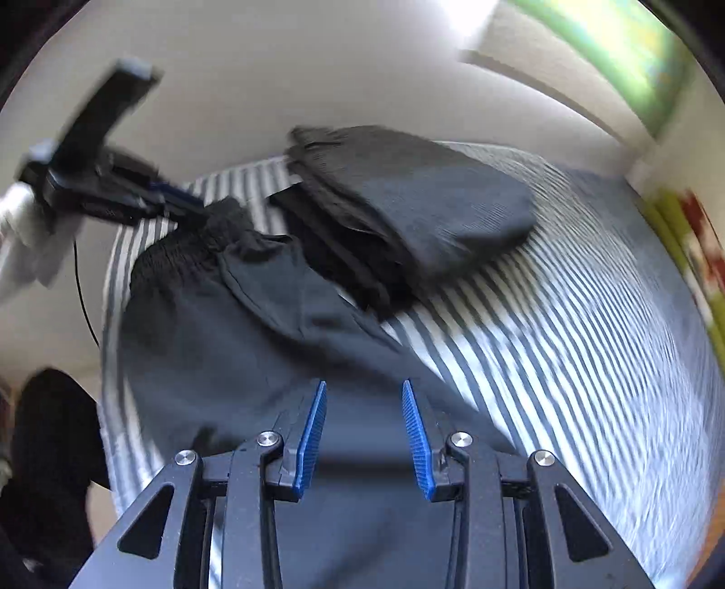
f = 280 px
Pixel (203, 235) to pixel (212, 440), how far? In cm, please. 24.8 centimetres
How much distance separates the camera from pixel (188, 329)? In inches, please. 9.4 inches
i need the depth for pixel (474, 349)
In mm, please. 265 millimetres
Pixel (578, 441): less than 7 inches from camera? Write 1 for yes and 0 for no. 0
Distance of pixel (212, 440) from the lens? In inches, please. 7.3 inches
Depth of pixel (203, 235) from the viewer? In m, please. 0.304 metres
